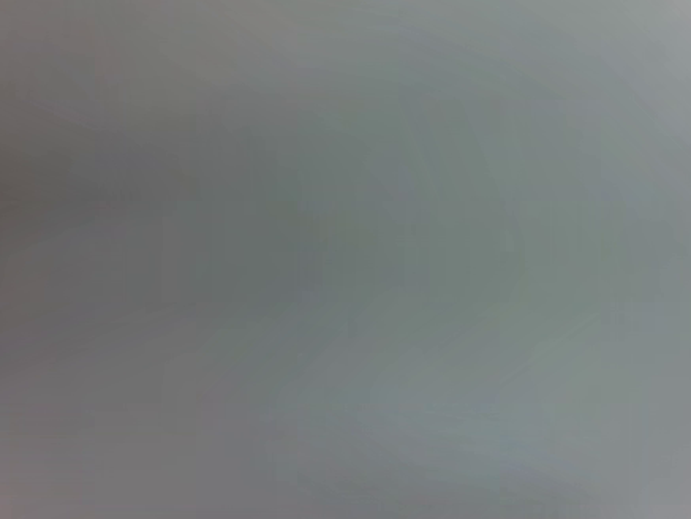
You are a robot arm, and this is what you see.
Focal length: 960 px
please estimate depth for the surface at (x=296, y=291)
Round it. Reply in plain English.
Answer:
The camera's distance to the surface at (x=296, y=291) comes out to 23 cm.
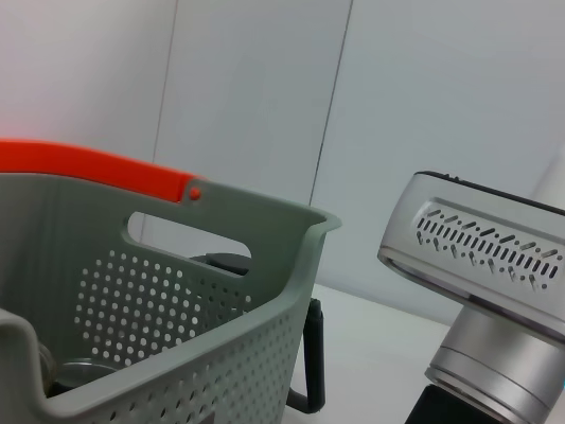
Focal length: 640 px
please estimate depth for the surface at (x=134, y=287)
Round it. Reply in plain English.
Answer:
The camera's distance to the surface at (x=134, y=287) comes out to 49 cm.
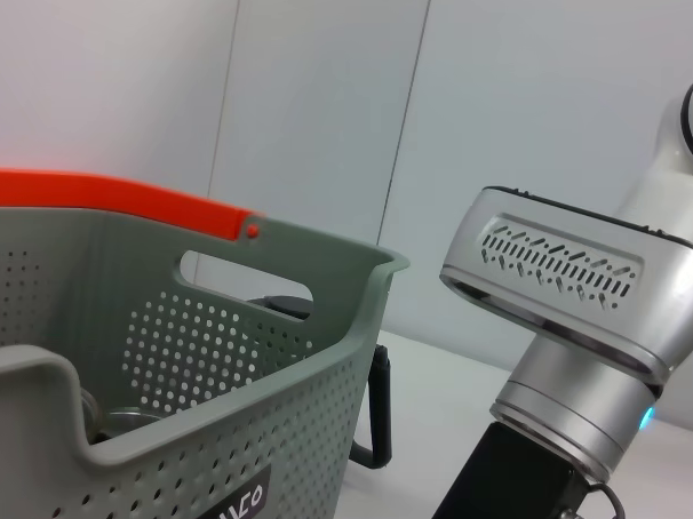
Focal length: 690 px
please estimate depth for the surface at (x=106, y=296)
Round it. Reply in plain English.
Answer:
The camera's distance to the surface at (x=106, y=296) comes out to 50 cm.
